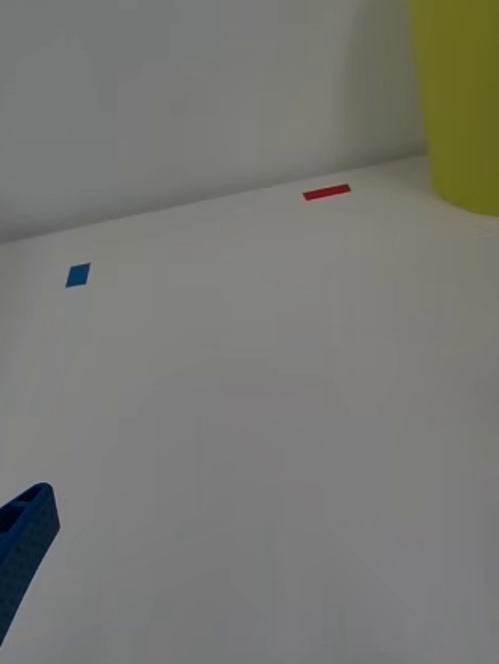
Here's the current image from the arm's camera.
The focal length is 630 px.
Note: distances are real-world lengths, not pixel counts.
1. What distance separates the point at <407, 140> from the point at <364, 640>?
50.6 cm
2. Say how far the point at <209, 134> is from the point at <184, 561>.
43.3 cm
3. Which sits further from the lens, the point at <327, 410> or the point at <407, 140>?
The point at <407, 140>
